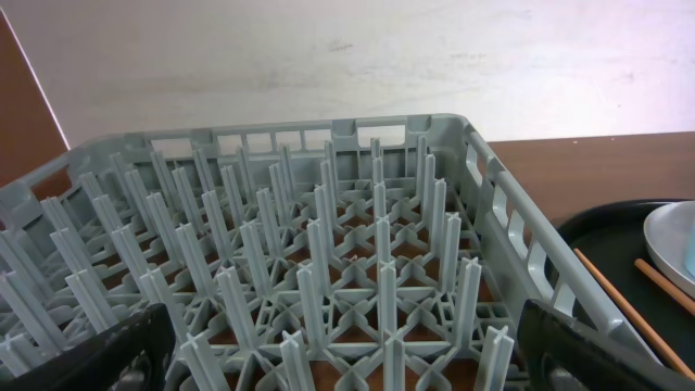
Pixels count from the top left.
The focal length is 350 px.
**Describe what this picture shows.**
A grey plastic dish rack with rows of upright pegs sits on a brown surface, with a black tray holding a pale dish and thin brown sticks to its right, and dark gripper fingers at the bottom corners.

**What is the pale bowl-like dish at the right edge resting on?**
A round black tray

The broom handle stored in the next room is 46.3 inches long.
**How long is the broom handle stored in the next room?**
46.3 inches

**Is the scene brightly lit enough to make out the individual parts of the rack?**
Yes, the lighting is even and bright enough to see the rack's parts clearly.

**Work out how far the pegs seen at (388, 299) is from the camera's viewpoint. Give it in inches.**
About 9.3in from the camera.

